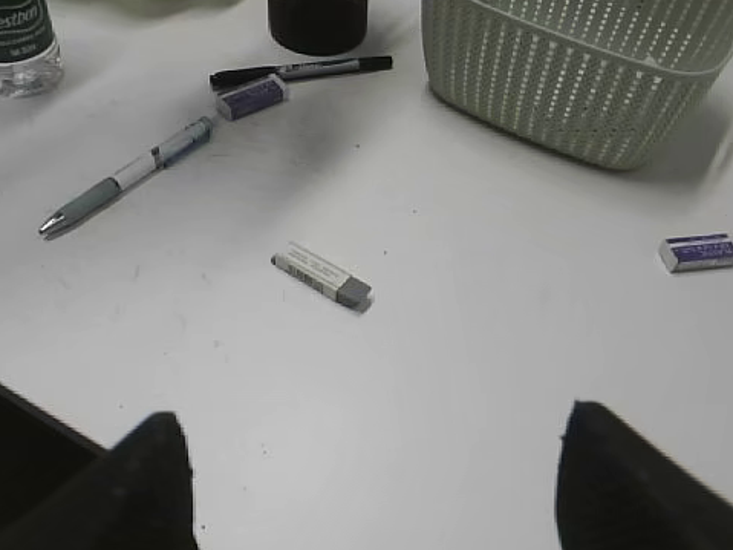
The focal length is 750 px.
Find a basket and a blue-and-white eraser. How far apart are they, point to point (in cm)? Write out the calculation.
Basket: at (586, 63), depth ≈ 44.9 cm
Blue-and-white eraser: at (715, 250), depth ≈ 45.9 cm
Difference across the image ≈ 13.7 cm
Depth difference = 45.9 − 44.9 = 1.0 cm
Distance = √(difference across the image² + depth difference²) = √(13.7² + 1.0²) = 13.7 cm
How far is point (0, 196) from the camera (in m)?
0.45
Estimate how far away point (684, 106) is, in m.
0.46
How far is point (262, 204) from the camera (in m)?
0.46
